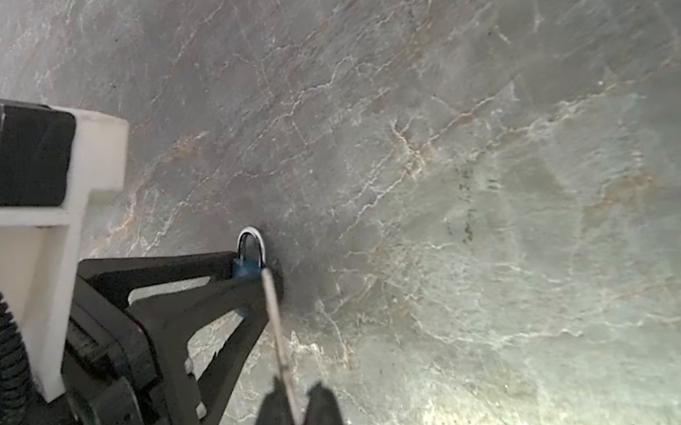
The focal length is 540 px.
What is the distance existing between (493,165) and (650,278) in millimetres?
53

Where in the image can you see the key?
(283, 358)

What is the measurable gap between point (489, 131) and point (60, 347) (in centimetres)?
16.3

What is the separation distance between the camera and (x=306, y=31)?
0.23 metres

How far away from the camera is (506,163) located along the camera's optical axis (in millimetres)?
185

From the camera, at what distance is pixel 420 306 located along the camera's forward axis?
21.8 cm

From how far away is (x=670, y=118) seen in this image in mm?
153

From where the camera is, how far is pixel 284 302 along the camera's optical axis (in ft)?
0.89

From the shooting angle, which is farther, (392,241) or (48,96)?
(48,96)

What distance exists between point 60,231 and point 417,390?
143 mm

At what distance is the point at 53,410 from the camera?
19.2cm

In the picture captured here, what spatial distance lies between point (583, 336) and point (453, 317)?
0.04 metres

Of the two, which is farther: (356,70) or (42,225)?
(356,70)

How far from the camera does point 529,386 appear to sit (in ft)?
0.64

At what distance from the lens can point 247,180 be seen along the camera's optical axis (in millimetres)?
277

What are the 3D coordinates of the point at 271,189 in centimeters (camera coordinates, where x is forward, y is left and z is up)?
(26.5, 3.4, 1.2)

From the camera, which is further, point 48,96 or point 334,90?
point 48,96

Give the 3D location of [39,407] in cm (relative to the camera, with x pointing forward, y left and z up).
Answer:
(19.0, 10.4, -6.1)
